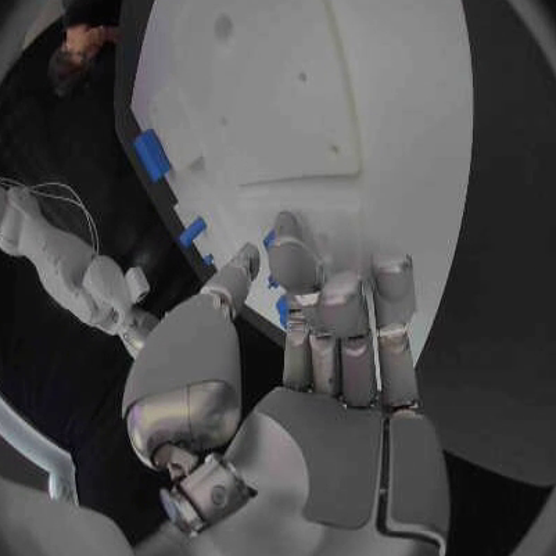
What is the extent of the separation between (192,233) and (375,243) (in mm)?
209

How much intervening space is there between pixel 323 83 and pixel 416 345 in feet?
0.53

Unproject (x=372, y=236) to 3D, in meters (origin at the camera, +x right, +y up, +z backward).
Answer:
(0.056, 0.020, -0.105)

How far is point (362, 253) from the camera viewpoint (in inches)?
4.26

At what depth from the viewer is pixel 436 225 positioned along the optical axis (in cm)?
7.3

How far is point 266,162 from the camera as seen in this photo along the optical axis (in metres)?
0.12

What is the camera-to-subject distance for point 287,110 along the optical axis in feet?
0.27

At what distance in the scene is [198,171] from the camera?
0.19 metres

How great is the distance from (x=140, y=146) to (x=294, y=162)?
0.775 ft

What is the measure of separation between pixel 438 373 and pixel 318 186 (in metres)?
0.18

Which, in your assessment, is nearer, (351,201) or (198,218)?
(351,201)

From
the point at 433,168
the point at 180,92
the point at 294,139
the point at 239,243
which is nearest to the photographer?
the point at 433,168

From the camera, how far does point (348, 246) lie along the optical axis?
111 millimetres

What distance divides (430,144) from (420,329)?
4.18 inches

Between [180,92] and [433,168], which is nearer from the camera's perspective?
[433,168]

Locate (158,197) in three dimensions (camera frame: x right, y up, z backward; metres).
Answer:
(-0.328, 0.177, -0.445)

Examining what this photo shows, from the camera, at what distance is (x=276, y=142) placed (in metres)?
0.10

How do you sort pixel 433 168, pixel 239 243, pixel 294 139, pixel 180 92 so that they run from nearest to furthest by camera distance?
1. pixel 433 168
2. pixel 294 139
3. pixel 180 92
4. pixel 239 243

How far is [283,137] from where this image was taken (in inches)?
3.73

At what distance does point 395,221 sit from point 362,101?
0.169ft

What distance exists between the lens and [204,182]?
0.20 m

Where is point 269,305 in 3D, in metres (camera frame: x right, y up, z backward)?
(-0.014, -0.036, -0.305)

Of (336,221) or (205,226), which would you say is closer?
(336,221)
